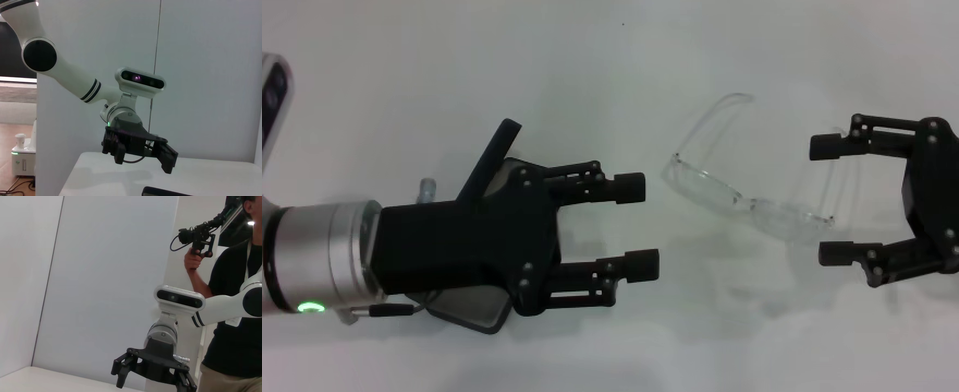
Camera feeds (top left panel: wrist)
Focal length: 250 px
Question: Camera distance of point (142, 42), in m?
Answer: Roughly 0.816 m.

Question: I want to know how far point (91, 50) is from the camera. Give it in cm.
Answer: 81.4 cm, roughly.

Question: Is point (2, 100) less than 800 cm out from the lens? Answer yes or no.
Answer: Yes.

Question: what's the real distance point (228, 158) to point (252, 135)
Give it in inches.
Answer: Roughly 4.5 in in a straight line.

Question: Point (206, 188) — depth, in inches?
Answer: Depth: 25.4 in.

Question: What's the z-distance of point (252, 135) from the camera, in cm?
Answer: It's about 86.5 cm away.

